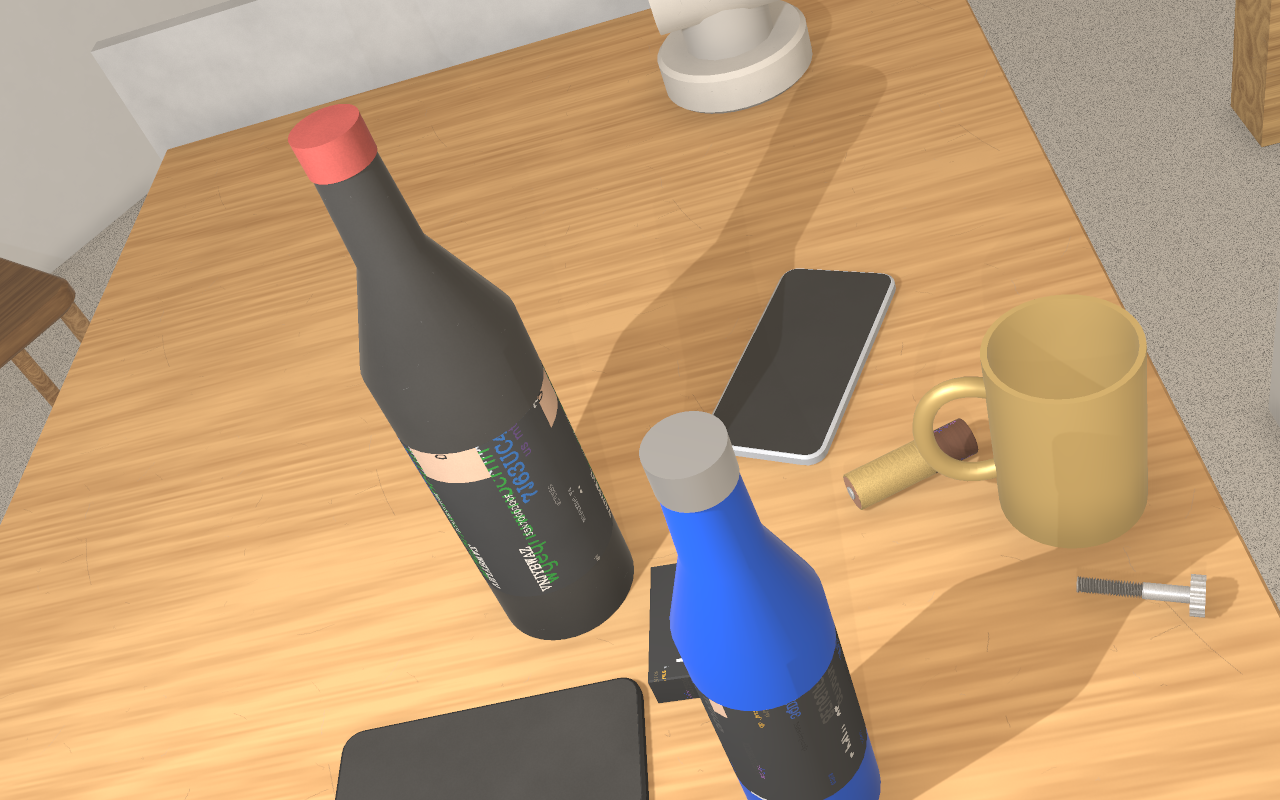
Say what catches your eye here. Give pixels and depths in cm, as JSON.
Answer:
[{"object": "phone", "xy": [803, 364], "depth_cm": 74.0}]

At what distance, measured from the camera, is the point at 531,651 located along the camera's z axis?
0.657m

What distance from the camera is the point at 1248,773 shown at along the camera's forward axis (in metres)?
0.508

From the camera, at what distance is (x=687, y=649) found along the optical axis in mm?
454

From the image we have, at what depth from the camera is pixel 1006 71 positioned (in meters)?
2.247

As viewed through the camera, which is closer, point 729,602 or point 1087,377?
point 729,602

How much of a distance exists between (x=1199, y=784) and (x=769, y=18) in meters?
0.664

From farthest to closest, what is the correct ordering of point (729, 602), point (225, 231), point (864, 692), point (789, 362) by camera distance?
point (225, 231)
point (789, 362)
point (864, 692)
point (729, 602)

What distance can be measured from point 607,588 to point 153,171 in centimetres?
258.5

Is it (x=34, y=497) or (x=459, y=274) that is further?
(x=34, y=497)

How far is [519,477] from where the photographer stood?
22.63 inches

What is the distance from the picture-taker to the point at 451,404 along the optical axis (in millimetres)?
537

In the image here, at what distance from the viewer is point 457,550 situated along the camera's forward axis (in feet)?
2.378

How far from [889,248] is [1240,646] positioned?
347mm

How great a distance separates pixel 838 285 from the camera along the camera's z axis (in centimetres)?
78.1

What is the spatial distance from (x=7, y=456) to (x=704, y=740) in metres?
2.084

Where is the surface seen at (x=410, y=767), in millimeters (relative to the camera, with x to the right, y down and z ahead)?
(-115, 184, 617)

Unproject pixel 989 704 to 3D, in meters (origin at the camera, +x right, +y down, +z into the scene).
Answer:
(0.159, 0.138, 0.561)
